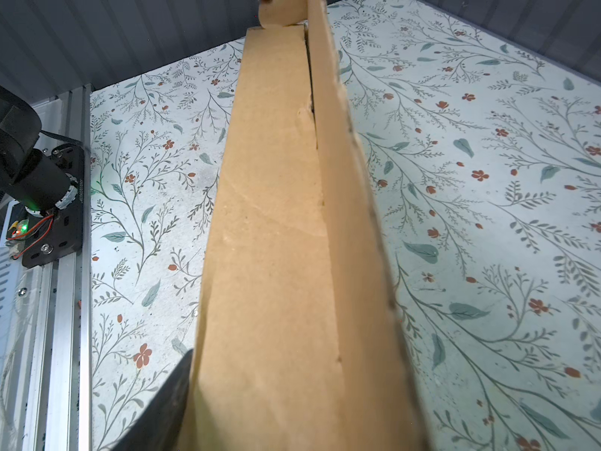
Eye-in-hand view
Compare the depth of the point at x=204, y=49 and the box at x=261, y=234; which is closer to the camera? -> The box at x=261, y=234
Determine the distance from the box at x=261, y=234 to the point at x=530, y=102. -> Approximately 0.464 meters
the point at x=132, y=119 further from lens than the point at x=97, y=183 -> Yes
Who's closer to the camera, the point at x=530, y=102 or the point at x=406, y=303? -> The point at x=406, y=303
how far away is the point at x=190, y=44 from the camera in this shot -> Approximately 0.527 meters
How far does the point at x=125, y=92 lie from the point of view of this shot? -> Approximately 0.454 meters
